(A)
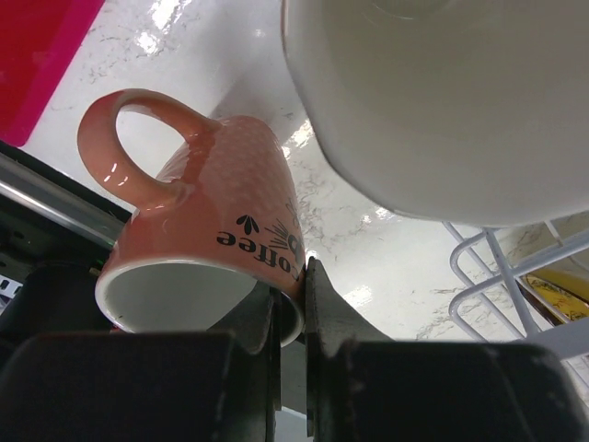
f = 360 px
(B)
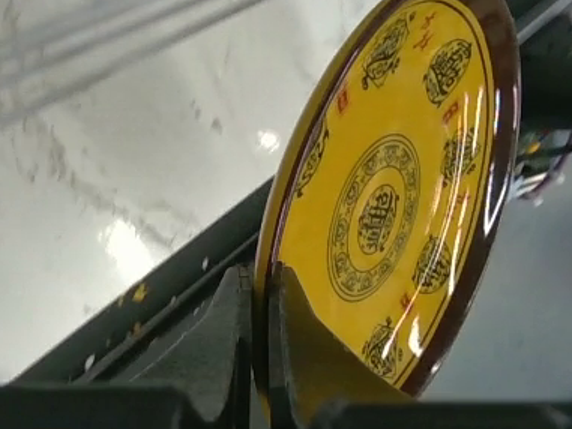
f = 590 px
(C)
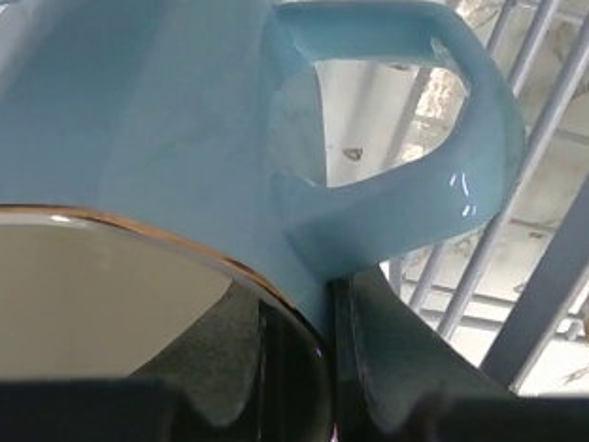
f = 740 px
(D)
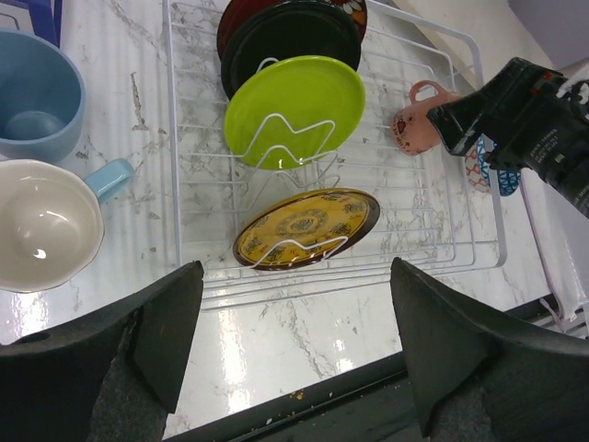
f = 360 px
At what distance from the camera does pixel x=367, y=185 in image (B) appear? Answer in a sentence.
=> The distance from the camera to pixel x=367, y=185 in image (B) comes out to 176 mm.
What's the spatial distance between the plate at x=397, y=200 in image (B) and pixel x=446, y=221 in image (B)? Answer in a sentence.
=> From the plate at x=397, y=200 in image (B) to pixel x=446, y=221 in image (B) it is 37 mm.
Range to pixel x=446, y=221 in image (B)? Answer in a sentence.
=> The picture puts pixel x=446, y=221 in image (B) at a depth of 221 mm.
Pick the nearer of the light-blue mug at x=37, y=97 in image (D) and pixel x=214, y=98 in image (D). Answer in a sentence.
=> The nearer to the camera, of the light-blue mug at x=37, y=97 in image (D) and pixel x=214, y=98 in image (D), is the light-blue mug at x=37, y=97 in image (D).
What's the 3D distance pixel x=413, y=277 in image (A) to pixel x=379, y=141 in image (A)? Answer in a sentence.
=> The straight-line distance between pixel x=413, y=277 in image (A) and pixel x=379, y=141 in image (A) is 211 mm.
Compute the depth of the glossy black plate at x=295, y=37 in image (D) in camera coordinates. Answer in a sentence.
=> Measured from the camera, the glossy black plate at x=295, y=37 in image (D) is 345 mm away.
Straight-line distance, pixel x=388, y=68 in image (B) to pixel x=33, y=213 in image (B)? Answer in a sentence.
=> In the real scene, pixel x=388, y=68 in image (B) and pixel x=33, y=213 in image (B) are separated by 189 mm, point to point.
